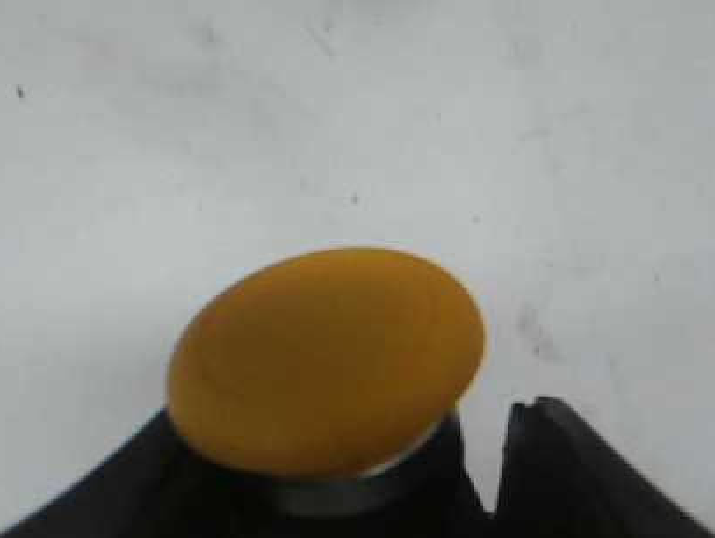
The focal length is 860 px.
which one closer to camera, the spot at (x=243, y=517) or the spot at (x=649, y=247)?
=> The spot at (x=243, y=517).
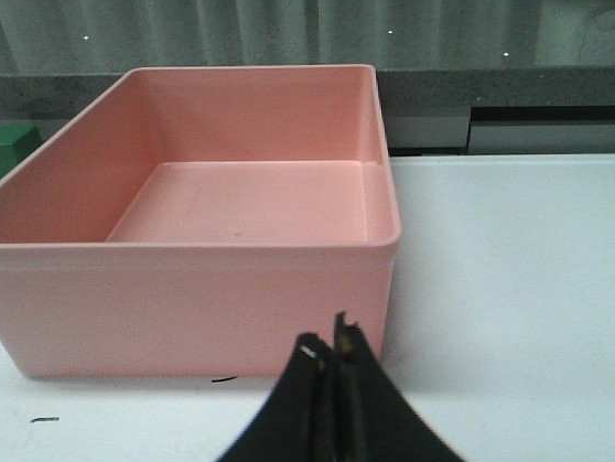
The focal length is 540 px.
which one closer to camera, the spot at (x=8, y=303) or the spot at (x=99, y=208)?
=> The spot at (x=8, y=303).
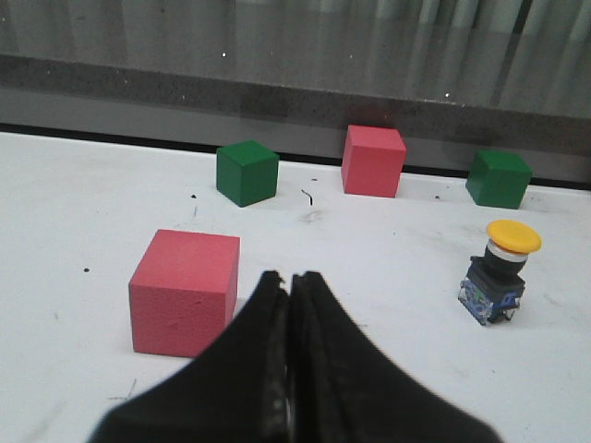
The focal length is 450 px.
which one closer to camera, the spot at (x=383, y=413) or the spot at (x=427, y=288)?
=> The spot at (x=383, y=413).
